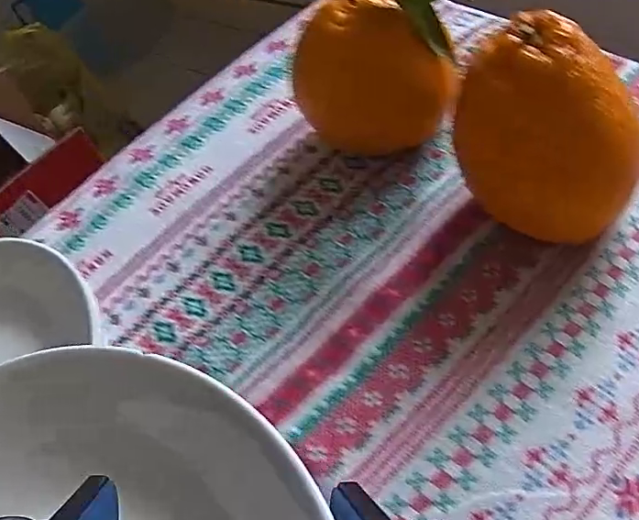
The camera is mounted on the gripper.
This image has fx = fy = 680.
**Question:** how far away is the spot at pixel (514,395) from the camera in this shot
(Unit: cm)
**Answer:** 24.0 cm.

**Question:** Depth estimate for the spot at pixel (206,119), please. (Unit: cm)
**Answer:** It's about 38.7 cm away.

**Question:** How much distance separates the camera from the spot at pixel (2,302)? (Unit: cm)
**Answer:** Roughly 30.8 cm.

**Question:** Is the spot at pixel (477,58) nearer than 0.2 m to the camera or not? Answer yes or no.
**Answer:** No

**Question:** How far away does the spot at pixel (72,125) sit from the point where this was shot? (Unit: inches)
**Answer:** Somewhere near 48.3 in.

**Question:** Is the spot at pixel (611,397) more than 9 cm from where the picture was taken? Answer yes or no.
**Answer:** Yes

